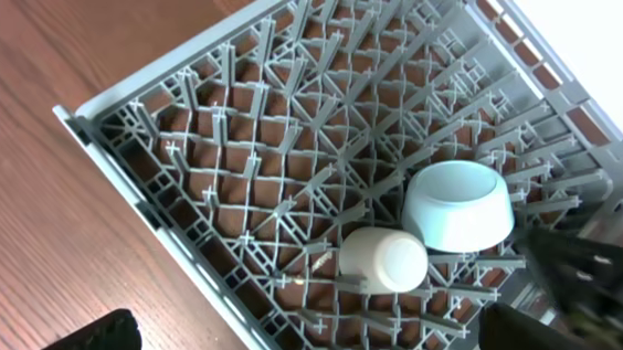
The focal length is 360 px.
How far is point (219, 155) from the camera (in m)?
0.422
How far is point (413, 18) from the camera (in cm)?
50.3
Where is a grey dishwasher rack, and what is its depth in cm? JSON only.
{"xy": [225, 166], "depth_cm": 42.5}
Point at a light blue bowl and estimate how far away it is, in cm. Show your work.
Position in the image: (456, 204)
Edges: (403, 207), (511, 207)
Apparent size = 511 − 403 = 108 px
True size ≈ 10.7 cm
Distance = focal length × true size / apparent size = 360 × 10.7 / 108 = 35.7 cm
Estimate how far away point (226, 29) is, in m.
0.425
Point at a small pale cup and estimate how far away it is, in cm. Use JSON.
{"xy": [384, 260], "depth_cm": 33.8}
